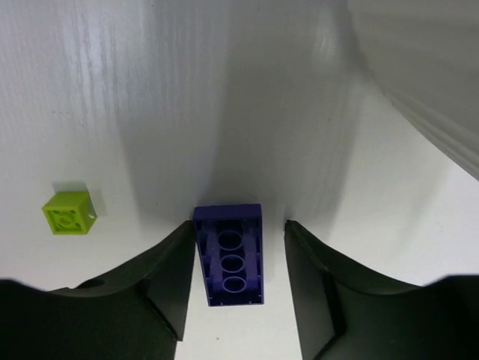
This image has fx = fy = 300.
**Question:** If the green brick at (69, 211) got shoved away from the purple brick at (228, 229), would it move to the right from the camera's view?
**Answer:** No.

**Question:** If every pixel's y is replaced by the image height minus y, which side of the purple brick at (228, 229) does the green brick at (69, 211) land on, left or right?
**Answer:** Left.

